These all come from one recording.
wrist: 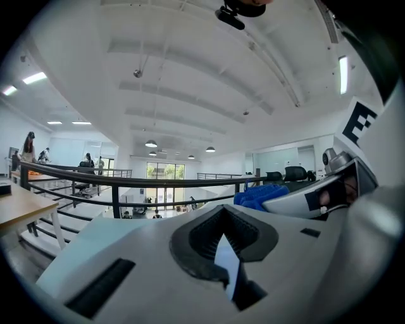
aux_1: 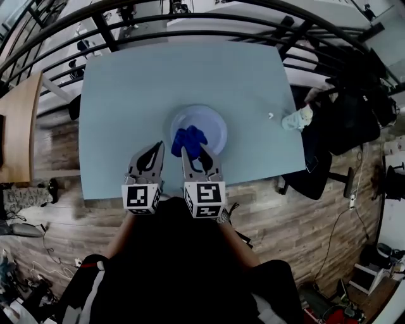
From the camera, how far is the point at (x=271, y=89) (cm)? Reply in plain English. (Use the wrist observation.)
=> Around 224 cm.
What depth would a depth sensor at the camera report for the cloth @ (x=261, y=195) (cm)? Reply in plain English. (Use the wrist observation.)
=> Roughly 12 cm from the viewpoint.
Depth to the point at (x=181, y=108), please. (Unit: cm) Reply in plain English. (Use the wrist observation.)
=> 378 cm, roughly.
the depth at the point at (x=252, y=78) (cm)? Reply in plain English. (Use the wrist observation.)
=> It's roughly 204 cm from the lens.
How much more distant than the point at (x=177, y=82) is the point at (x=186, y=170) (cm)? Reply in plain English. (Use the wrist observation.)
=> Roughly 457 cm farther from the camera.
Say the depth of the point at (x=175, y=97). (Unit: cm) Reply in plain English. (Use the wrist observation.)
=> The depth is 307 cm.
